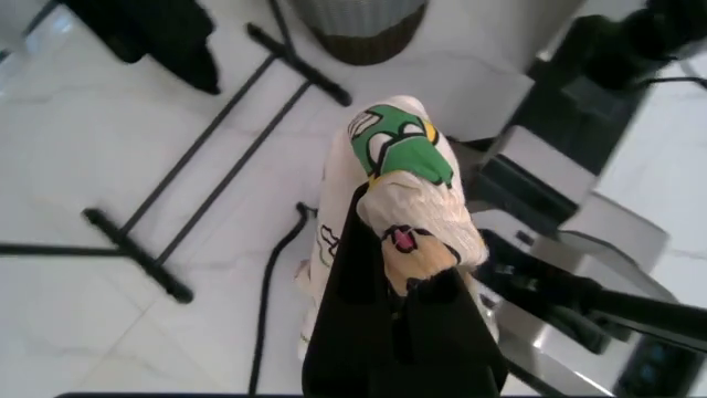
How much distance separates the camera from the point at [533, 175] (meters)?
Roughly 0.489 meters.

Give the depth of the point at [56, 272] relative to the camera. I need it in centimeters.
Roughly 101.7 centimeters.

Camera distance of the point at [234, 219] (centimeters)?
Roughly 101.2 centimeters.

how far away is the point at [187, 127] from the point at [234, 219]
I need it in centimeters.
Roughly 32.2 centimeters.

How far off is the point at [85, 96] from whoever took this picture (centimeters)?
Roughly 111.2 centimeters.

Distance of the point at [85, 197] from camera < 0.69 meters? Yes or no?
No.

